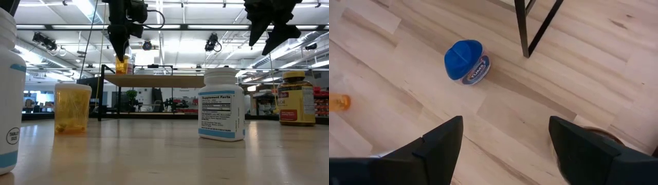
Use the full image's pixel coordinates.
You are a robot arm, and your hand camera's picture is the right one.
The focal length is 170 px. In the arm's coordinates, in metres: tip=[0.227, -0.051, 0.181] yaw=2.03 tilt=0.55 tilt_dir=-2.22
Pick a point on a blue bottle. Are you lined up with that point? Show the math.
Blue bottle: at (465, 61)
Spot straight below the gripper: (527, 117)
Error right in the picture ≈ -0.081 m
Error up in the picture ≈ 0.080 m
Picture right, in the arm's axes = (cos(yaw), sin(yaw)) = (cos(2.03), sin(2.03)) = (-0.443, 0.896)
Picture up, in the arm's axes = (-sin(yaw), cos(yaw)) = (-0.896, -0.443)
Move = error right × picture right + error up × picture up = -0.081 × (-0.443, 0.896) + 0.080 × (-0.896, -0.443) = (-0.036, -0.108) m
New position = tip + move = (0.227, -0.051) + (-0.036, -0.108) = (0.191, -0.159) m
Length of the move = √((-0.036)² + (-0.108)²) = 0.114 m
Lined up (within 0.02 m)? 0.114 ≥ 0.02, so no
